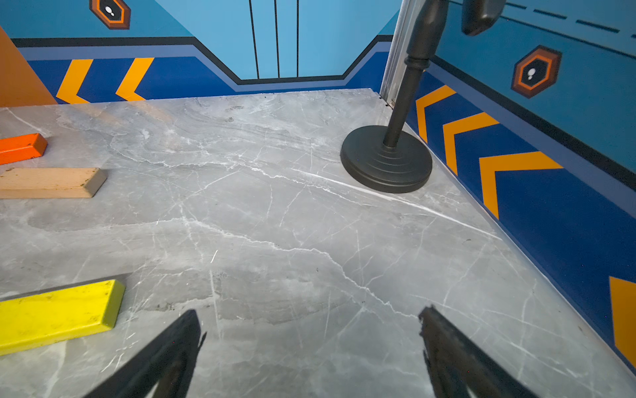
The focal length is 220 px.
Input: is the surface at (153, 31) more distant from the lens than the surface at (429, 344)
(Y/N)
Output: Y.
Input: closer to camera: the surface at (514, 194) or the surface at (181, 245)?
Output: The surface at (181, 245).
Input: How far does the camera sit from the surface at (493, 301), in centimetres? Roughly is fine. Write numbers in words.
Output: Eighteen centimetres.
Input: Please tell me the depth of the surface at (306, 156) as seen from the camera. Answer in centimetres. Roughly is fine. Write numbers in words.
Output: Thirty centimetres.
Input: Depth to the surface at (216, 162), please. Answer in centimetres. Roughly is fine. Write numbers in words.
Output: Twenty-eight centimetres.
